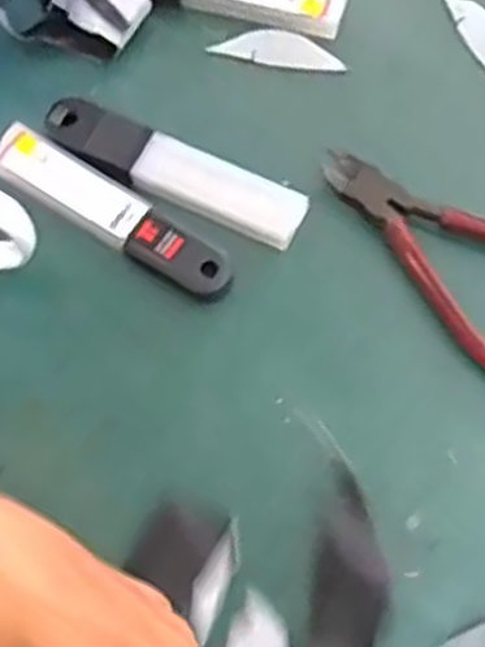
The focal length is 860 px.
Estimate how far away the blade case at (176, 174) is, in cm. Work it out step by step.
Edge pixels: (45, 115), (298, 225)
Physical size ≈ 12.9 cm
Size in the image = √((298 − 45)² + (225 − 115)²) = 276 px
Distance = focal length × physical size / size in the image = 860 × 12.9 / 276 = 40.2 cm
